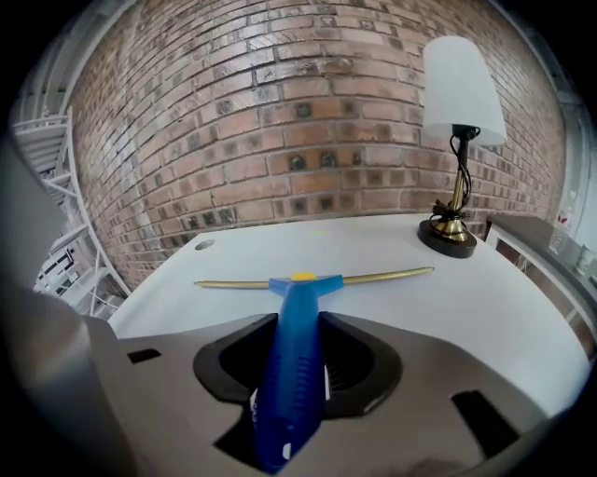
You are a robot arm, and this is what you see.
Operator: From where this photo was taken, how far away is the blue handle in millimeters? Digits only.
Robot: 73
